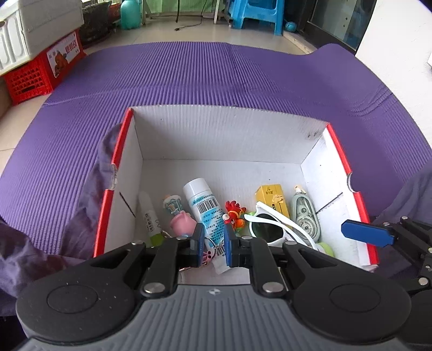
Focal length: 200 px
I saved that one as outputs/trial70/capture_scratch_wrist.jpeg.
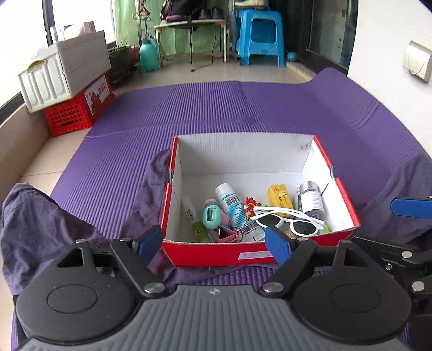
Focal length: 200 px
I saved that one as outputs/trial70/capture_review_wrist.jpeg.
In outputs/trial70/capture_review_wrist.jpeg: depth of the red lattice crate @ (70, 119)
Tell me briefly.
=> The red lattice crate @ (70, 119) sits about 65.5 centimeters away.
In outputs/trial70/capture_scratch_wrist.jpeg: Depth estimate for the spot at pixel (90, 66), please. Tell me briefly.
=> Looks like 56.0 centimeters.
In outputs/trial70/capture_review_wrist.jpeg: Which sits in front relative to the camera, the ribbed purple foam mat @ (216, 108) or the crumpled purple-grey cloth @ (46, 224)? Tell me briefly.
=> Going with the crumpled purple-grey cloth.
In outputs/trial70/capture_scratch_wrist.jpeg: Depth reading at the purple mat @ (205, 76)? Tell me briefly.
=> I'd say 52.8 centimeters.
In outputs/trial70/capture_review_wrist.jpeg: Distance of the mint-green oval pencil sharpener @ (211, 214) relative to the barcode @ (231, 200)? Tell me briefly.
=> About 5.8 centimeters apart.
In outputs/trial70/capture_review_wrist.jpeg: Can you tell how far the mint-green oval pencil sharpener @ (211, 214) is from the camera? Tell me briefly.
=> Roughly 31.8 centimeters from the viewpoint.
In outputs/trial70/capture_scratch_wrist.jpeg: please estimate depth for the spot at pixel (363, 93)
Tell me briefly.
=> I'd say 51.0 centimeters.
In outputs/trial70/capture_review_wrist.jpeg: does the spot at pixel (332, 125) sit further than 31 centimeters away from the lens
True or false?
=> true
